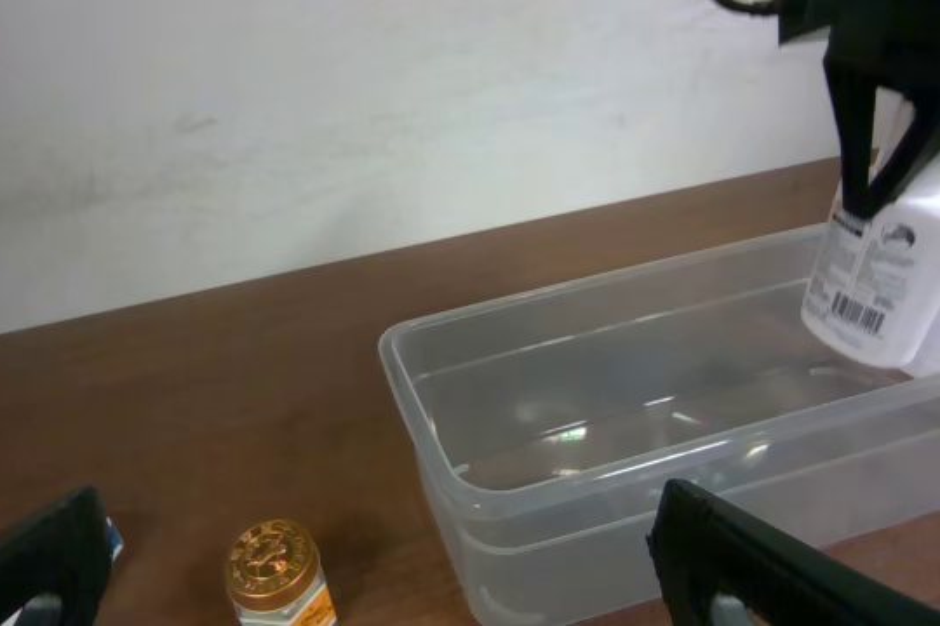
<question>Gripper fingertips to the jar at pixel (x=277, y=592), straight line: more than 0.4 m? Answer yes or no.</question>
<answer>No</answer>
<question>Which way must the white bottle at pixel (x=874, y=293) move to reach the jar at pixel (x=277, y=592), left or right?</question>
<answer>left</answer>
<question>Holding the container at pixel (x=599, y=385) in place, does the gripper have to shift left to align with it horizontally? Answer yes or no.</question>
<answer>No</answer>
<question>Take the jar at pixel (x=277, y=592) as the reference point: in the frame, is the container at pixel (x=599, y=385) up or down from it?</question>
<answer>up</answer>
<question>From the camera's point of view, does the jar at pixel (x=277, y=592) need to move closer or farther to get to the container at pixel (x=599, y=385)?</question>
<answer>farther</answer>
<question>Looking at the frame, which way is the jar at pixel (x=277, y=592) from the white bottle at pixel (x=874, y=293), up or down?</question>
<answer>down</answer>
